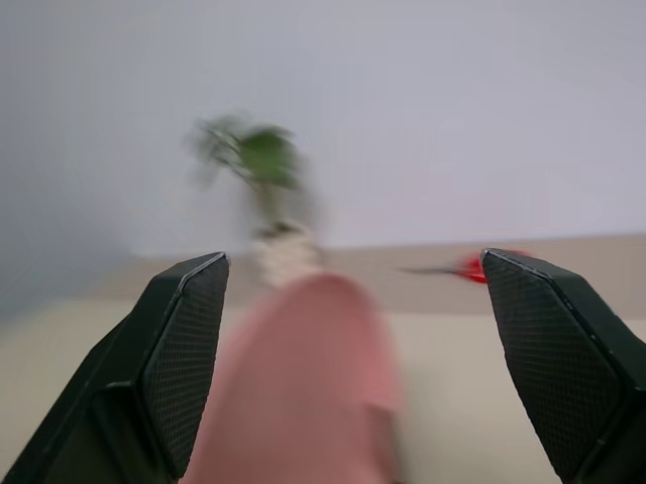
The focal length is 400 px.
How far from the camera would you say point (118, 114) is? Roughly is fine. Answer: 0.80 metres.
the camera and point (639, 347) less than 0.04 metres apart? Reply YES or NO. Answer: NO.
